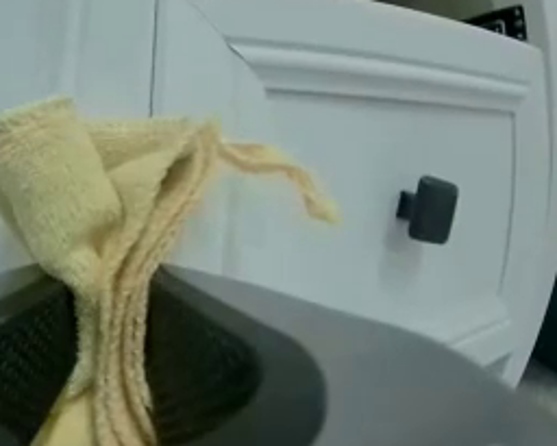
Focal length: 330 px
Query: Between pixel (66, 320) and pixel (347, 223), which is further from where the shot was taken?
Result: Pixel (347, 223)
Query: I'd like the distance from the camera to the cloth seen at (85, 207).
Result: 8.1 cm
Query: What is the true 3D distance from pixel (7, 35) to the cloth seen at (85, 207)?
Result: 9.4 cm
